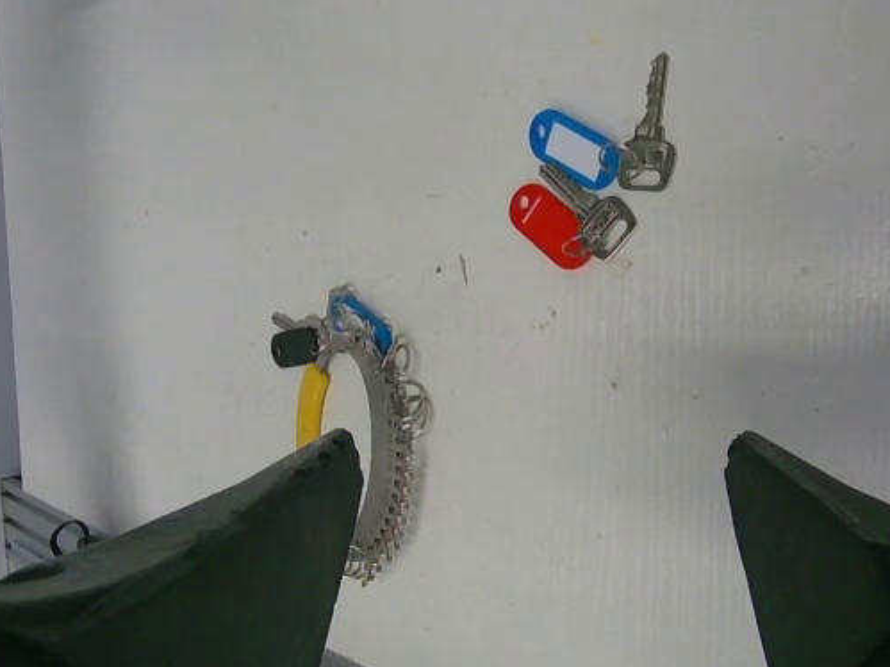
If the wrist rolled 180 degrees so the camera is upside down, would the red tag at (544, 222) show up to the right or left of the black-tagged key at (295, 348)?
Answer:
left
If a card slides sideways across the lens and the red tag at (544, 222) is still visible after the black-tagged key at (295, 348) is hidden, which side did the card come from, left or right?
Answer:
left
